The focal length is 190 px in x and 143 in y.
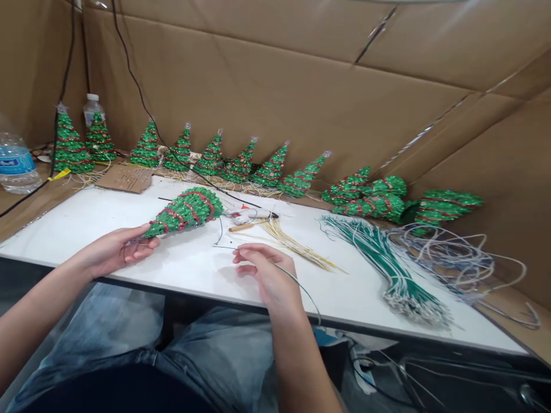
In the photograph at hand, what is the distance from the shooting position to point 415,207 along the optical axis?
0.840 m

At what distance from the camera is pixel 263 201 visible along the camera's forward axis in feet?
1.817

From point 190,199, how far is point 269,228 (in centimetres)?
22.4

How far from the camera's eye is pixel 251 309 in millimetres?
298

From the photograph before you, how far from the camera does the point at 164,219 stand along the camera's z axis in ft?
0.838

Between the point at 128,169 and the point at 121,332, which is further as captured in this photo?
the point at 128,169

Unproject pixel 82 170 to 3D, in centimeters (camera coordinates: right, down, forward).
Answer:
(-45.5, -12.2, 31.9)

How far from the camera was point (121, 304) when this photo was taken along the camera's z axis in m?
0.265

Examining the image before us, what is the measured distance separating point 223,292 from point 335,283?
20.7 cm

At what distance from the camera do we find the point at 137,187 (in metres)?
0.374

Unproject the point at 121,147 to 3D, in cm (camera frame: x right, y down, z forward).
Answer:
(-53.4, -29.7, 53.1)

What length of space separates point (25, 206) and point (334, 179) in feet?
3.016

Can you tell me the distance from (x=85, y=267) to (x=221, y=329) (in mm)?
348

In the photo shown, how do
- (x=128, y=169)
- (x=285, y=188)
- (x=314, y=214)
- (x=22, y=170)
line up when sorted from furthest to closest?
1. (x=285, y=188)
2. (x=314, y=214)
3. (x=128, y=169)
4. (x=22, y=170)

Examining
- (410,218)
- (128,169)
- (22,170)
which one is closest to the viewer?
(22,170)

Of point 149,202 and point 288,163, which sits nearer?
point 149,202

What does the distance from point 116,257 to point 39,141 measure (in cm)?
50.1

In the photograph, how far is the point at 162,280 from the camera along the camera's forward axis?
0.229 metres

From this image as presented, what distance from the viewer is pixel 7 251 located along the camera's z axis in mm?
130

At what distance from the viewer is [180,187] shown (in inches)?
18.94

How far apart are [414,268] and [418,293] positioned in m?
0.154

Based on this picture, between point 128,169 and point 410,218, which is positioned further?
point 410,218

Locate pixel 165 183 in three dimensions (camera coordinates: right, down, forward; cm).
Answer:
(-29.3, -8.9, 46.7)
